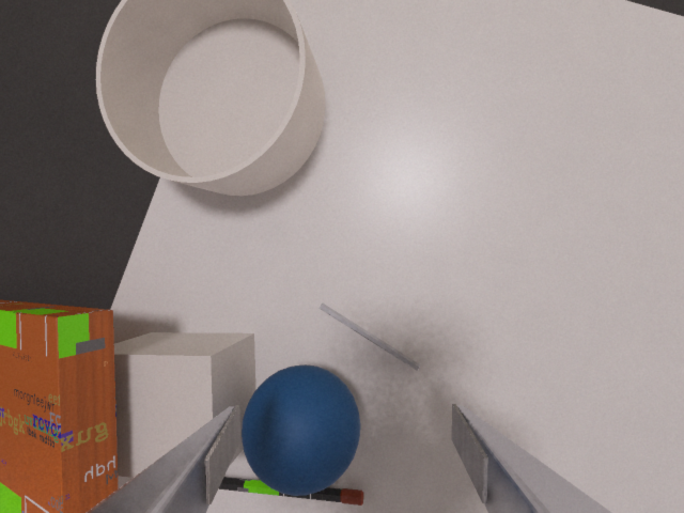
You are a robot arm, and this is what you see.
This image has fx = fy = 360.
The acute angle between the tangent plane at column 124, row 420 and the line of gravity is 90 degrees.
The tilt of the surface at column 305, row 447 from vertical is 68 degrees.
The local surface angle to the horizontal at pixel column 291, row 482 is 26 degrees.
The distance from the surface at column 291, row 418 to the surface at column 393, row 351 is 7.8 cm.
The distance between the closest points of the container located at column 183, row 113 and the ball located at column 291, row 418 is 11.0 cm.
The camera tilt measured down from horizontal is 80 degrees.
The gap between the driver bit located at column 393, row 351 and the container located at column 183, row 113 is 8.4 cm.
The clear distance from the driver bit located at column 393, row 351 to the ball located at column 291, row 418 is 3.0 cm.
